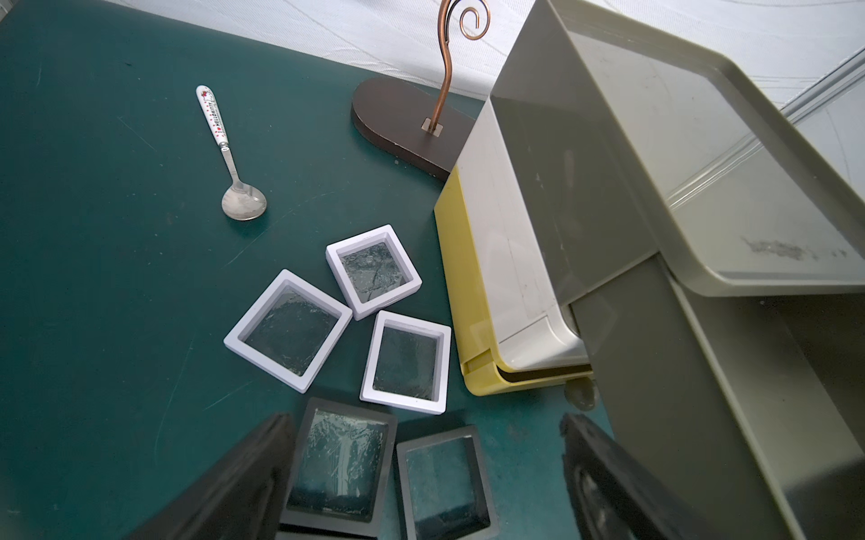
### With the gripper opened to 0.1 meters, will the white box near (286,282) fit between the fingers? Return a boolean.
True

